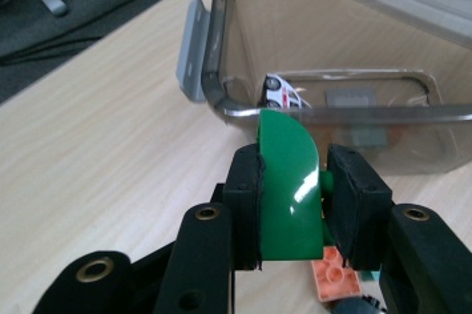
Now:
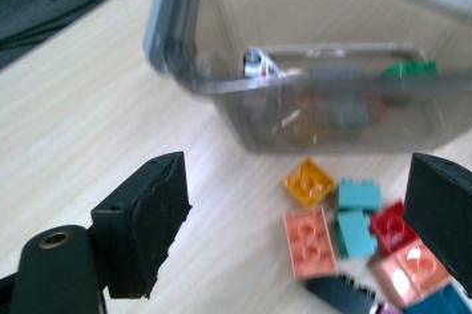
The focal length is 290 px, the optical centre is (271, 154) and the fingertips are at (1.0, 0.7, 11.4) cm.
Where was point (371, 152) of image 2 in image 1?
[388, 173]
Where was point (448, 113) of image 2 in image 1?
[461, 137]
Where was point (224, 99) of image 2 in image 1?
[251, 125]
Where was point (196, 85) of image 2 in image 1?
[227, 114]
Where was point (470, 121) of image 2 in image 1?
out of view
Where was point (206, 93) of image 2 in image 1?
[236, 121]
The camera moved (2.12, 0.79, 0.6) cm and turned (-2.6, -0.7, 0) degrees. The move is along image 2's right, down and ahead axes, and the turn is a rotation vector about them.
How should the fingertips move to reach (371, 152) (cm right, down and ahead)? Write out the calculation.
Same point in image 1: (388, 173)
Lens distortion: small
Without the rotation = (388, 173) rotated by (2.6, 0.7, 0) degrees = (392, 160)
Parallax in x = 392 − 371 = 21 px
Pixels from centre = 392 − 271 = 121 px
Depth = (focal length × move right − pixels from centre × move ahead) ÷ parallax = (290 × 2.12 − 121 × 0.6) ÷ 21 = (614.8 − 72.6) ÷ 21 = 542.2 ÷ 21 = 25.8 cm
Right of the camera = (x − centre x) × depth ÷ focal length = (371 − 271) × 25.8 ÷ 290 = 8.9 cm
Down from the camera = (y − centre y) × depth ÷ focal length = (152 − 154) × 25.8 ÷ 290 = -0.2 cm
From the fingertips = (right, down, depth) − fingertips = (8.9, -0.2, 25.8) − (1.0, 0.7, 11.4) = (7.9, -0.9, 14.4) cm
Between the fingers? no
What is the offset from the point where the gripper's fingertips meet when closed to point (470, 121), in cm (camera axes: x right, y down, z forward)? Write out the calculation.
Same point in image 1: out of view, so can't triangulate
Estimated depth ≈ 19.9 cm
Right of the camera = (x − centre x) × depth ÷ focal length = (470 − 271) × 19.9 ÷ 290 = 13.7 cm
Down from the camera = (y − centre y) × depth ÷ focal length = (121 − 154) × 19.9 ÷ 290 = -2.3 cm
From the fingertips = (right, down, depth) − fingertips = (13.7, -2.3, 19.9) − (1.0, 0.7, 11.4) = (12.7, -3.0, 8.5) cm
Between the fingers? no
